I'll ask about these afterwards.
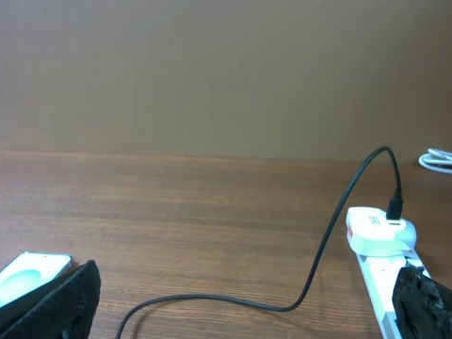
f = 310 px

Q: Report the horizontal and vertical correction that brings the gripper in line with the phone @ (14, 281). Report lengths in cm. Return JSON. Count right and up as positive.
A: {"right_cm": -25.0, "up_cm": -17.3}
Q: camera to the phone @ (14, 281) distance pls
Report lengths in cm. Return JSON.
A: {"estimate_cm": 32.4}
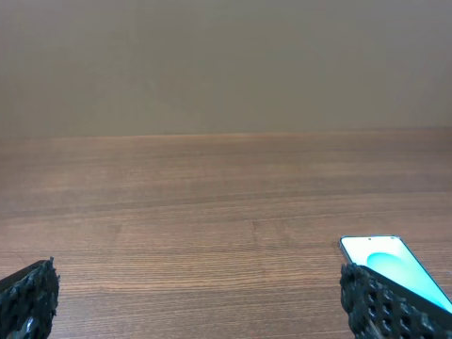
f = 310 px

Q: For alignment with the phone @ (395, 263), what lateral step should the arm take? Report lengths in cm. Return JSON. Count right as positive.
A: {"right_cm": 19.7}
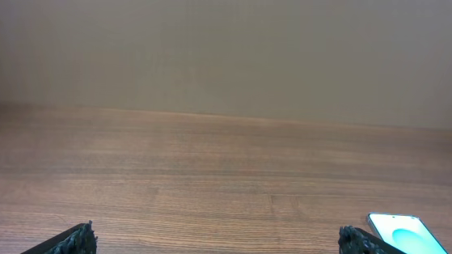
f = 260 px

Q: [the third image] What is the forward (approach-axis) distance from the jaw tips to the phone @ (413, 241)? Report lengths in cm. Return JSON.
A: {"estimate_cm": 16.4}
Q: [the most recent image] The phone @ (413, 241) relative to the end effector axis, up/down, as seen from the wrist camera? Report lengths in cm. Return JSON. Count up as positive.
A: {"up_cm": -17.2}
